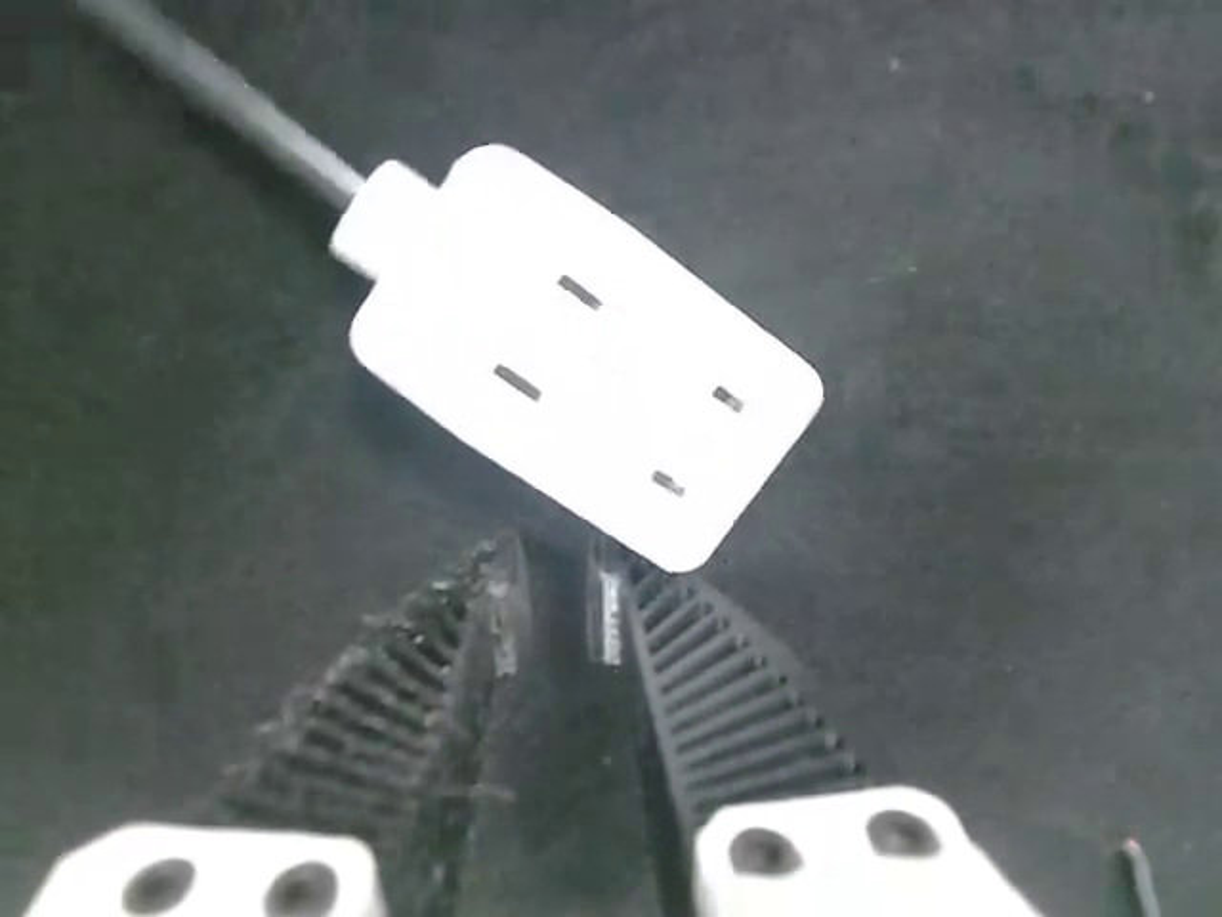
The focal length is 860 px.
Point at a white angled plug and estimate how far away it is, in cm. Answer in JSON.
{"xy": [524, 316], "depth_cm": 9.9}
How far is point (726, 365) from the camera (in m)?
0.103
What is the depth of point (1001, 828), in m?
0.150
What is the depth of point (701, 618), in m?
0.110
